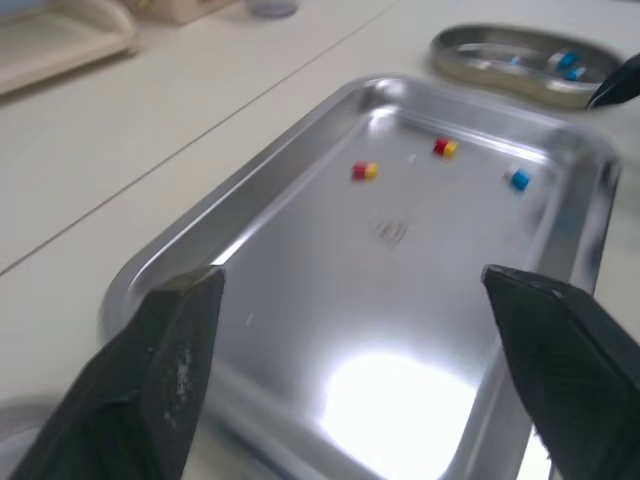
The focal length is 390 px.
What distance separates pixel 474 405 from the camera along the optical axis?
17.5 cm

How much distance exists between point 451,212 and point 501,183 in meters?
0.051

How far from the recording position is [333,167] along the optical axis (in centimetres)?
29.3

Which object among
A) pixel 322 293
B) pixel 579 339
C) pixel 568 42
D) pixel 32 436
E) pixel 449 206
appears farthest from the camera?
pixel 568 42

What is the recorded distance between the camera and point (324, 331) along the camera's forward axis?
20.1 cm

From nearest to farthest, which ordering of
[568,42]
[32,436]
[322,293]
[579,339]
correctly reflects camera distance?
[579,339], [32,436], [322,293], [568,42]

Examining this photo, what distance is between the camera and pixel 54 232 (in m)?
0.245

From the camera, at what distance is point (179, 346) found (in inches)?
2.72

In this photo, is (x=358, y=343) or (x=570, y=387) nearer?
(x=570, y=387)

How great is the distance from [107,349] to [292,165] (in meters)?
0.231

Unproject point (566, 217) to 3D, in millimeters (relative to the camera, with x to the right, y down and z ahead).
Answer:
(148, -14, 240)

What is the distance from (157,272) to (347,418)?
11.9 cm

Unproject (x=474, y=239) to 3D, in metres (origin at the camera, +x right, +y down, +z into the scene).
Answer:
(0.093, 0.000, 0.243)

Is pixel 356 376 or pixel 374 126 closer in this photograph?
pixel 356 376

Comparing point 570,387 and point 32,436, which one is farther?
point 32,436

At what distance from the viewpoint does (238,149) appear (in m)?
0.302

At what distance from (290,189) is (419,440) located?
0.174 meters

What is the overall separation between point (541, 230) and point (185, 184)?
0.235 m

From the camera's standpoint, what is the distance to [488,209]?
10.29 inches

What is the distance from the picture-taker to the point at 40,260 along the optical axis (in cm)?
23.0

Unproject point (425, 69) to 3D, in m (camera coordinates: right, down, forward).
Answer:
(0.100, -0.169, 0.390)

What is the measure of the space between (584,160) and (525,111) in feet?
0.195

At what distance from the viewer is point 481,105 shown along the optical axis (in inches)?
12.41
